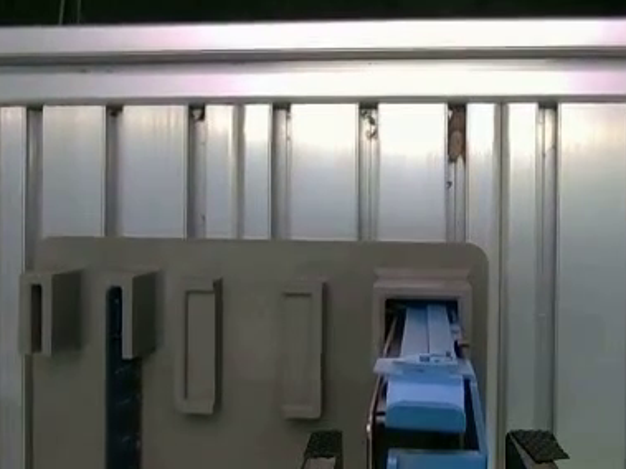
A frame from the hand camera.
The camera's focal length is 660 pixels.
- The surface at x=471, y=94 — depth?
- Around 0.282 m.
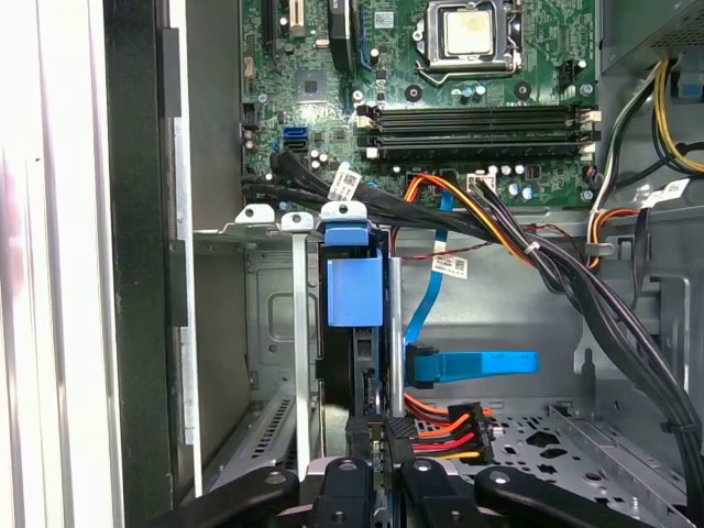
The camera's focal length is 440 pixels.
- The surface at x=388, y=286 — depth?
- Around 0.180 m.
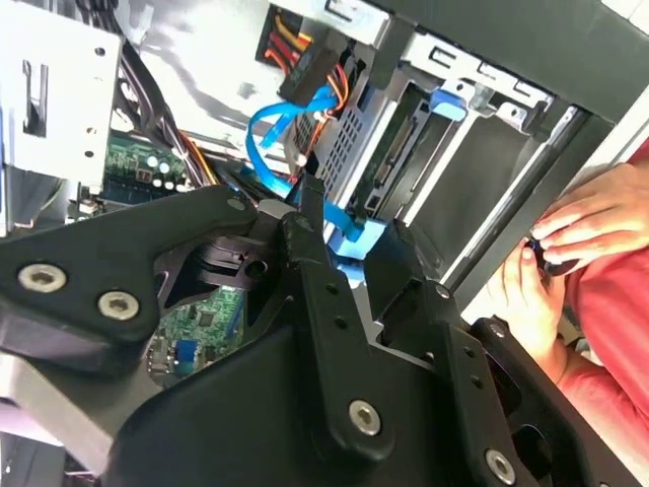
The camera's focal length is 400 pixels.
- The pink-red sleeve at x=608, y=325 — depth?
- Around 0.642 m.
